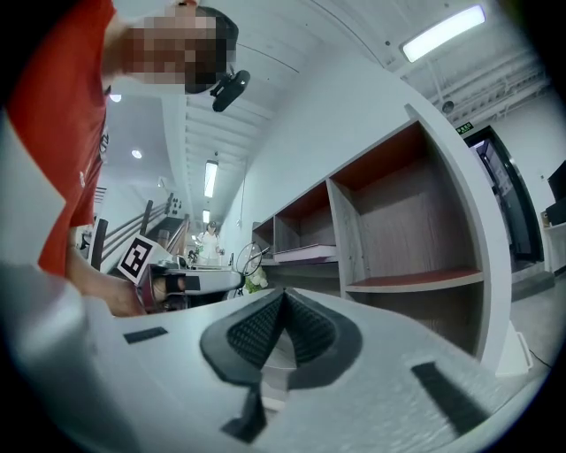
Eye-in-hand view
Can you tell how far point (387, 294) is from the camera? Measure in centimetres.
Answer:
26.5 centimeters
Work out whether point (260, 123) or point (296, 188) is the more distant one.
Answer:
point (260, 123)
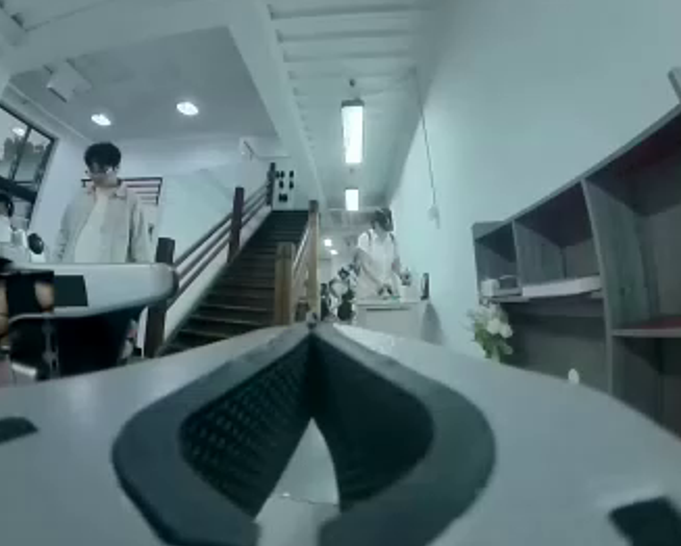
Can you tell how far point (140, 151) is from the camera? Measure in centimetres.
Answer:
379.9 centimeters
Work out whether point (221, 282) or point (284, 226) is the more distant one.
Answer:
point (284, 226)
